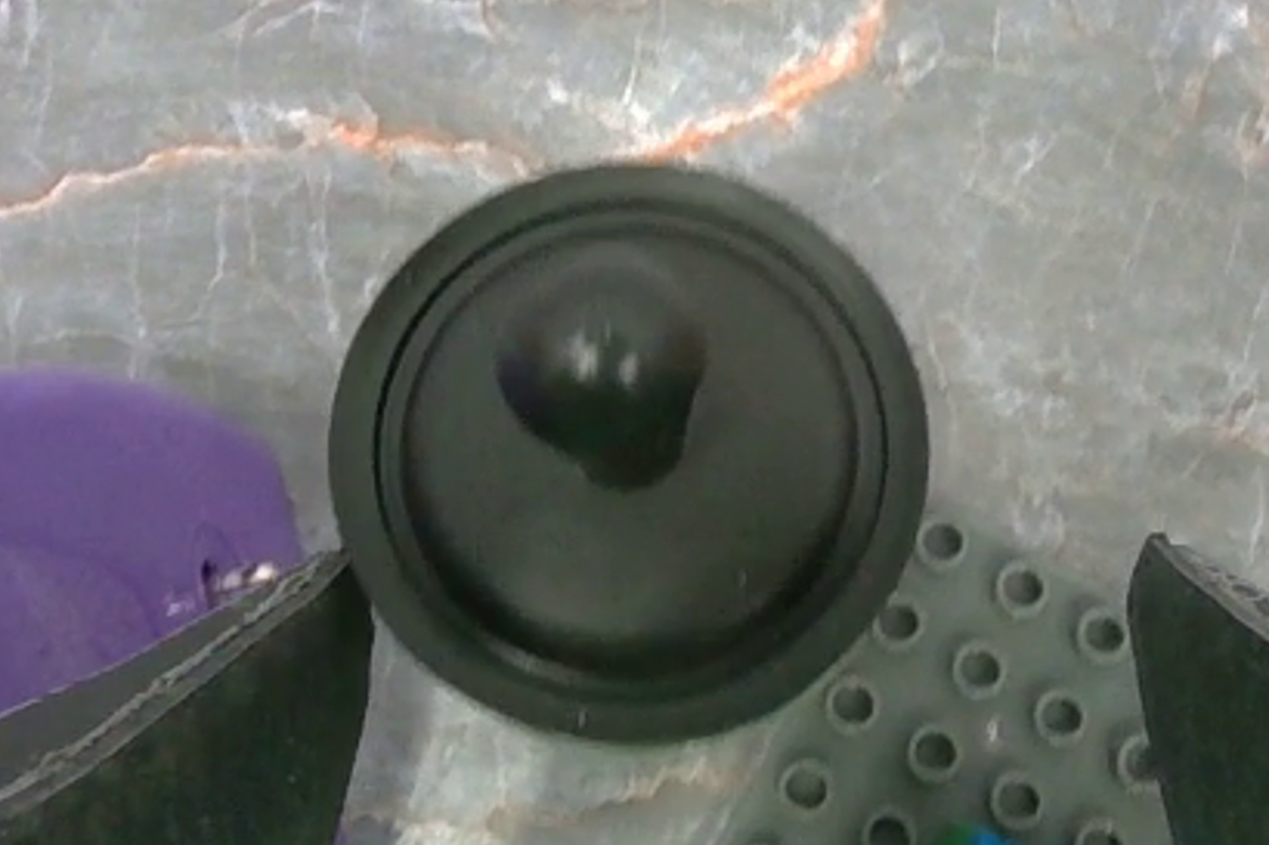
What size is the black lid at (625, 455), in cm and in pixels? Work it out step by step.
Real size ≈ 6.0 cm
Edge pixels: (421, 660), (835, 246)
Size in the image = sqrt((835 - 421)^2 + (660 - 246)^2) = 585 px
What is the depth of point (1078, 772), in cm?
23.0
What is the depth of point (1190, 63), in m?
0.269
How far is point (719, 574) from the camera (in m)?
0.132
